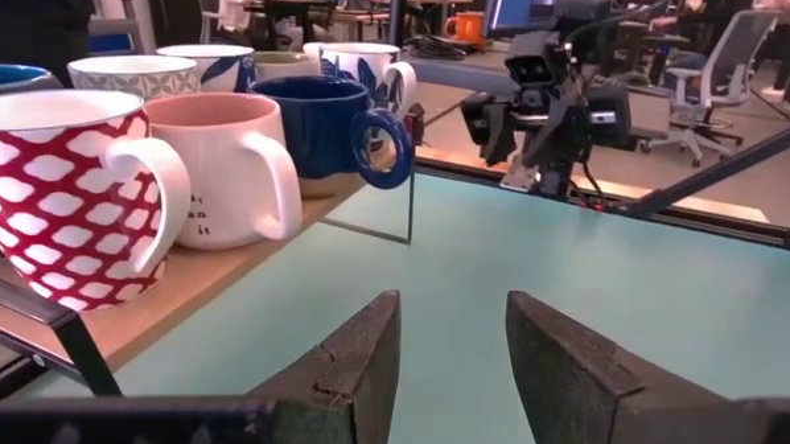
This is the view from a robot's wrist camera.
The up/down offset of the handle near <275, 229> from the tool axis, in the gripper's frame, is 1.5 in down.
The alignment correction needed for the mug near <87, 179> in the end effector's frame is 6.5 in left and 0.5 in up.
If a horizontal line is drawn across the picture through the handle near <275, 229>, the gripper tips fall below it.
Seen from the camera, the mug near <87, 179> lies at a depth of 7.8 in.
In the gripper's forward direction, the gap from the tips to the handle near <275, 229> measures 6.6 in.
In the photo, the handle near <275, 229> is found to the left of the gripper.
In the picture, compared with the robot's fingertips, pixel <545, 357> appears lower.
